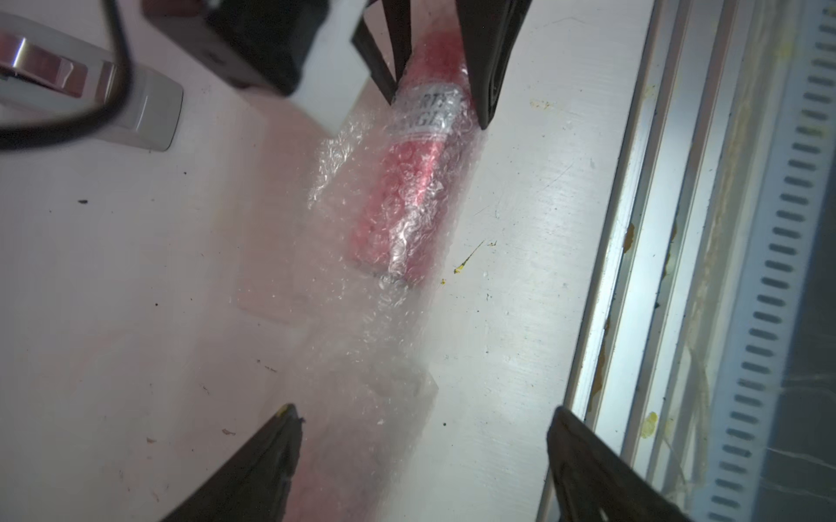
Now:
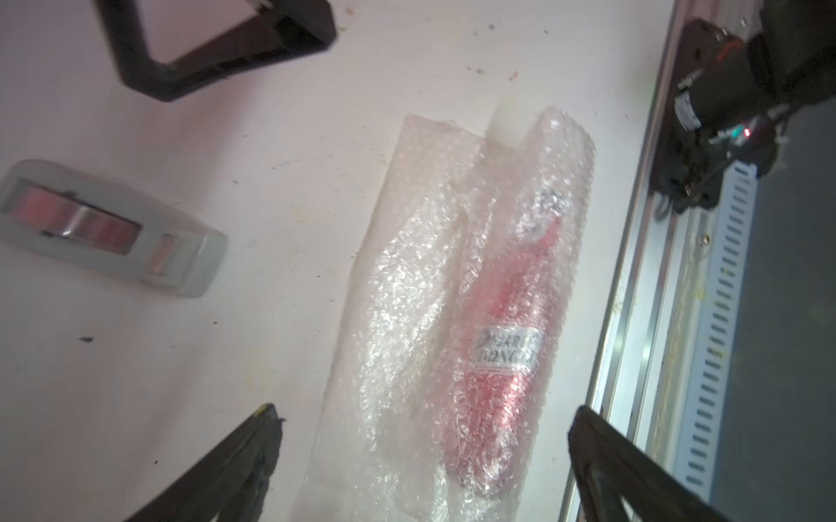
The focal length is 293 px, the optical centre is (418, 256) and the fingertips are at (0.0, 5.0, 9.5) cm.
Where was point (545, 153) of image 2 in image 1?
out of view
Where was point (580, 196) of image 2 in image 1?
out of view
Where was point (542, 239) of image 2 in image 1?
out of view
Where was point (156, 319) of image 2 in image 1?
[136, 174]
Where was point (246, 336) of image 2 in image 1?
[214, 182]
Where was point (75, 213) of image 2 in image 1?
[19, 45]
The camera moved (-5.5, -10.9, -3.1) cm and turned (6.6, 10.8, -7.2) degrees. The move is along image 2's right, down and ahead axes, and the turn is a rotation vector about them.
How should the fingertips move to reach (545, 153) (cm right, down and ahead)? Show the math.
Match in image 1: out of view, so can't triangulate
Estimated depth ≈ 22.1 cm
Right of the camera ≈ 9.6 cm
Down from the camera ≈ -7.3 cm
From the fingertips = (right, down, depth) - fingertips = (9.6, -7.3, 22.1) - (0.0, 5.0, 9.5) = (9.6, -12.3, 12.6) cm
Would the fingertips close on that exact spot? no
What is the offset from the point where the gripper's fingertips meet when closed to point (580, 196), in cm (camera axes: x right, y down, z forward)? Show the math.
Match in image 1: out of view, so can't triangulate
Estimated depth ≈ 22.2 cm
Right of the camera ≈ 12.3 cm
Down from the camera ≈ -4.3 cm
From the fingertips = (right, down, depth) - fingertips = (12.3, -4.3, 22.2) - (0.0, 5.0, 9.5) = (12.3, -9.3, 12.7) cm
Would the fingertips close on that exact spot? no
